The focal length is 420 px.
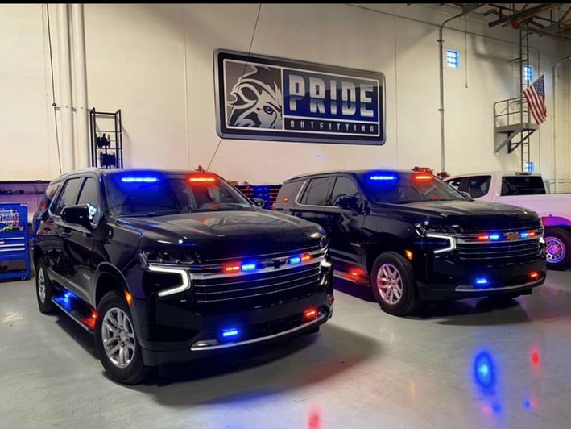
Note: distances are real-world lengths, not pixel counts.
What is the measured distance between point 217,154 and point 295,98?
2.63 m

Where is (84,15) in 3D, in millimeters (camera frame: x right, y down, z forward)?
(-4139, -4097, 8695)

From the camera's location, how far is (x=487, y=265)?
14.3 ft

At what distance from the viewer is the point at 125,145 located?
9123 millimetres

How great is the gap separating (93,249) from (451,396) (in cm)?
289

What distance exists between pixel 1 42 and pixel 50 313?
5.94m

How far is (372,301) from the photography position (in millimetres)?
5488

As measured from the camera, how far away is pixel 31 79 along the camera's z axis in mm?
8304

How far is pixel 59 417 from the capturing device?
2.72m

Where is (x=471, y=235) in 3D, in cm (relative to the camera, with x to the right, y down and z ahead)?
(191, 22, 435)

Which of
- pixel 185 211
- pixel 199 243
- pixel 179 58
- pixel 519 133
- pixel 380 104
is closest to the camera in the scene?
pixel 199 243

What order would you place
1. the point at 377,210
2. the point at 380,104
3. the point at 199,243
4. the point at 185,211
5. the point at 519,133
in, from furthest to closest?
the point at 519,133 > the point at 380,104 > the point at 377,210 > the point at 185,211 > the point at 199,243

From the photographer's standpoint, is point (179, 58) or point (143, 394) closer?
point (143, 394)

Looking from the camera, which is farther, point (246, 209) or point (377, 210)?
point (377, 210)

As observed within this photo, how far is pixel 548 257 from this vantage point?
751 cm

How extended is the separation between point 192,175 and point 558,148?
57.2ft

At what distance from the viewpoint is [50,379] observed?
330cm

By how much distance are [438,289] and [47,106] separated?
8.09 meters

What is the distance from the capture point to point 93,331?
11.1 feet

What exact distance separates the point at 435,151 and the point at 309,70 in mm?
5178

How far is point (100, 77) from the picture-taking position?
8.86 m

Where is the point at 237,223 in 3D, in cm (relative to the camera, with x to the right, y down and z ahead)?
(-37, 7, 322)

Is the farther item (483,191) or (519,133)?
(519,133)
